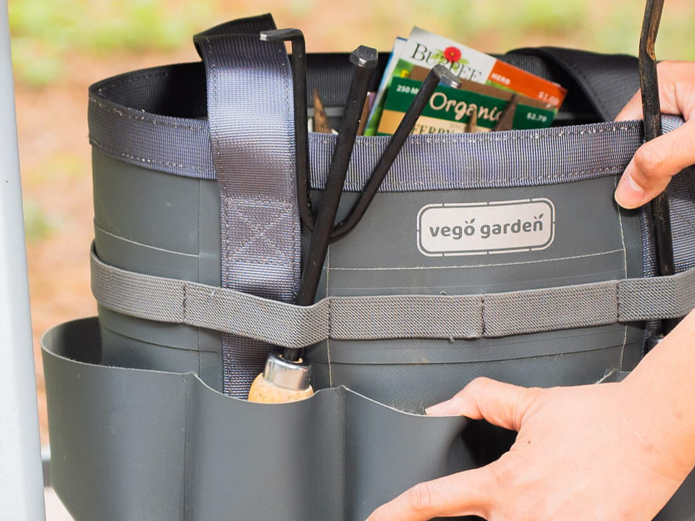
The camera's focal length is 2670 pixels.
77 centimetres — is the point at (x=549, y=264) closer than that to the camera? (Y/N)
N.
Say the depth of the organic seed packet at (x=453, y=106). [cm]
Roughly 136.5 centimetres.
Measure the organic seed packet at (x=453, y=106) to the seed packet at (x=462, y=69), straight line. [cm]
Roughly 2.4 centimetres.
